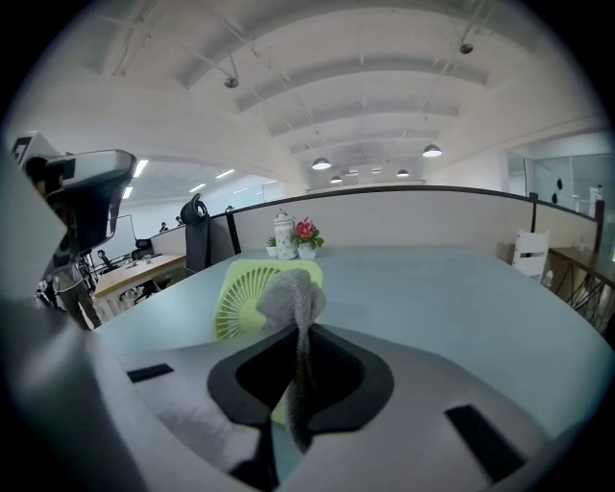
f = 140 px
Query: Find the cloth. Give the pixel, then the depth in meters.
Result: [293, 299], 0.11 m
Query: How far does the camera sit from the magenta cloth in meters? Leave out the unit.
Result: not visible
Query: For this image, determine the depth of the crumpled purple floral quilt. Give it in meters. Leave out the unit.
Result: not found
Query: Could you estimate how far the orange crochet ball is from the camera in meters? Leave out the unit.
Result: not visible
